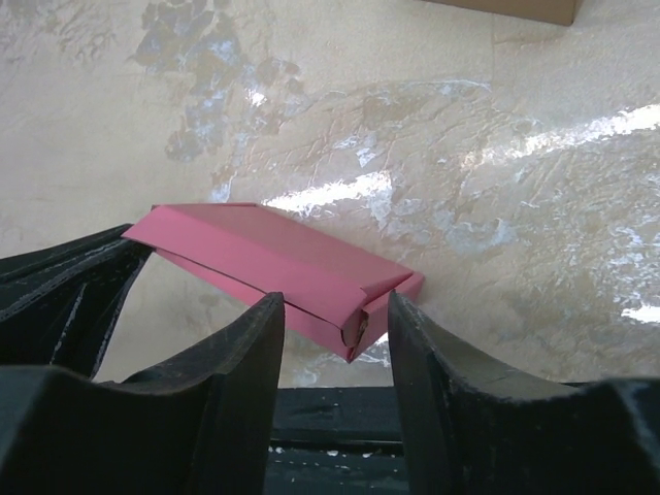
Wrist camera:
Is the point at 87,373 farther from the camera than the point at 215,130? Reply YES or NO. NO
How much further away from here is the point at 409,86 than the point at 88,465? 0.188 meters more distance.
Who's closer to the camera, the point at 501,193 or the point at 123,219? The point at 501,193 is the nearer one.
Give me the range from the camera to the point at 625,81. Its depth is about 0.185 meters.
